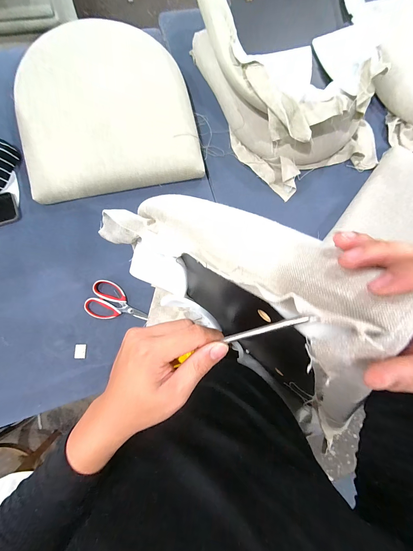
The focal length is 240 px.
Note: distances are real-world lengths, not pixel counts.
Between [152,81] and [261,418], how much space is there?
79.4 centimetres

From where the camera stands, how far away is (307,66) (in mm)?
594

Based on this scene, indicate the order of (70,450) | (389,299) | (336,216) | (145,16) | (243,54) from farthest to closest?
(145,16), (336,216), (243,54), (70,450), (389,299)

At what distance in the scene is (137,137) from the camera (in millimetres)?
611

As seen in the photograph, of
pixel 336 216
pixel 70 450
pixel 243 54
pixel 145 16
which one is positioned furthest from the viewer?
pixel 145 16

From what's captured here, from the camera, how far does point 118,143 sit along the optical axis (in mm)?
602

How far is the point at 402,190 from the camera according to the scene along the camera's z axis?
0.694 meters

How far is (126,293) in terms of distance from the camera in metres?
0.654

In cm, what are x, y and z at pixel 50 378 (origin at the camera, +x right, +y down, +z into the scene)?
(-40.5, 26.8, 62.9)

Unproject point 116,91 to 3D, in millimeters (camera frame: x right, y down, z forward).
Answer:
(-232, -474, 626)

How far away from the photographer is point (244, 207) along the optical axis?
72.4 centimetres

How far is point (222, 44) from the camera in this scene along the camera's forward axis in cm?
60.9

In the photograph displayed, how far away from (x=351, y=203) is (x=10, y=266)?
98.2 cm

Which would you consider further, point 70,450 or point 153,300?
point 153,300

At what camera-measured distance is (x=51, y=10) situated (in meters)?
1.003

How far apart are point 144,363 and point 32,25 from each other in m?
1.570

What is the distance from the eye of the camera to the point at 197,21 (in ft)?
2.419

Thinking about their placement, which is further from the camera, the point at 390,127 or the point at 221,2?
the point at 390,127

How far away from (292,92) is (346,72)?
0.168m

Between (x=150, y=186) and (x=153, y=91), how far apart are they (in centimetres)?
23.5

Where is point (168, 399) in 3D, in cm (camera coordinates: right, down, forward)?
(-3.4, 11.1, 21.8)

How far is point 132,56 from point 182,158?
0.978 feet
